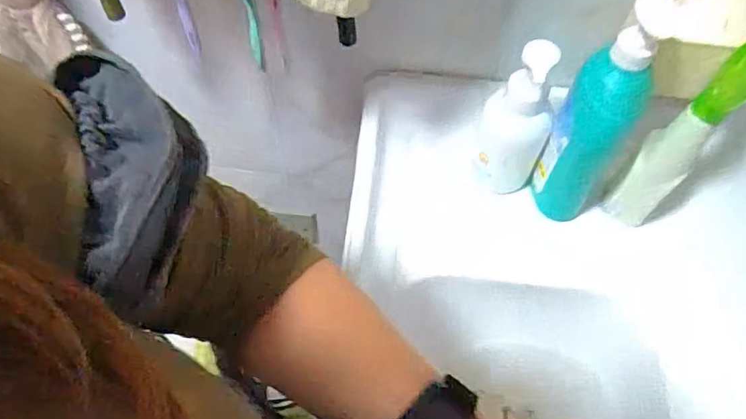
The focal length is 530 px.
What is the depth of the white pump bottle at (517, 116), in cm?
59.3
